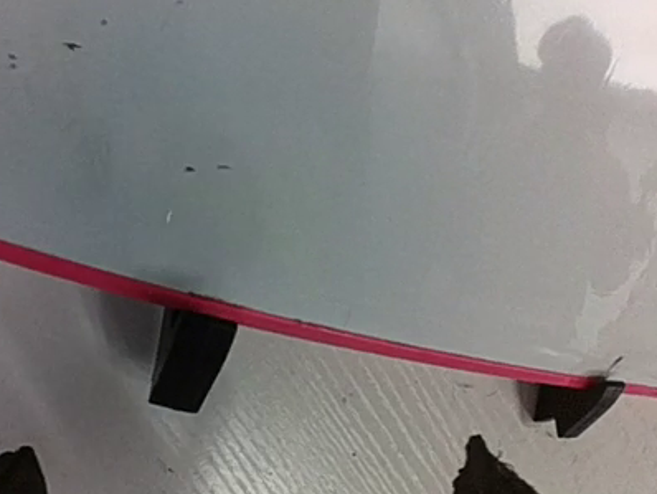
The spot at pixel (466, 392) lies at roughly 20.4 cm from the camera.
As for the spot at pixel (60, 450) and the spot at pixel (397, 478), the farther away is the spot at pixel (397, 478).
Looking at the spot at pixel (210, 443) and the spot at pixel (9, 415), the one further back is the spot at pixel (210, 443).
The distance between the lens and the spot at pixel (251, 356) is 16.9 cm.
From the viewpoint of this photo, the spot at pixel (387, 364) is 19.0 cm away.
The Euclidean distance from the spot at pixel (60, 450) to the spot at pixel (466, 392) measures 14.2 cm.
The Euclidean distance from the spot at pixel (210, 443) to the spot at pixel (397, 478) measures 6.8 cm.
